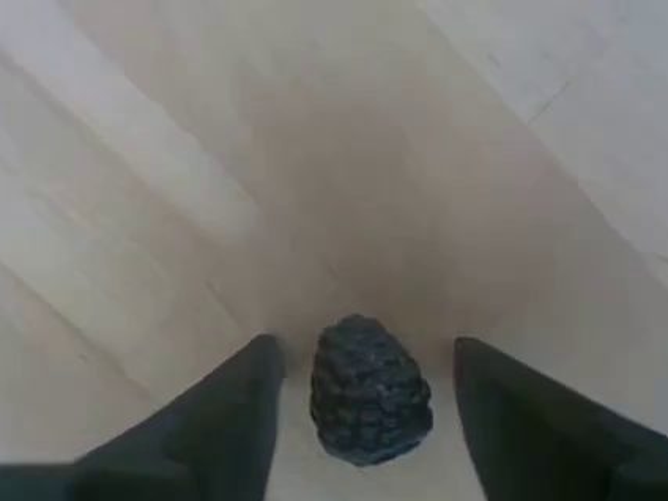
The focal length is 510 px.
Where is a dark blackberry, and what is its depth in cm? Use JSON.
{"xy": [371, 391], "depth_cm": 7.7}
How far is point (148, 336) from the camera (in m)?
0.085
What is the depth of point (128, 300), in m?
0.084
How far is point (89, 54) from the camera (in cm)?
7.4
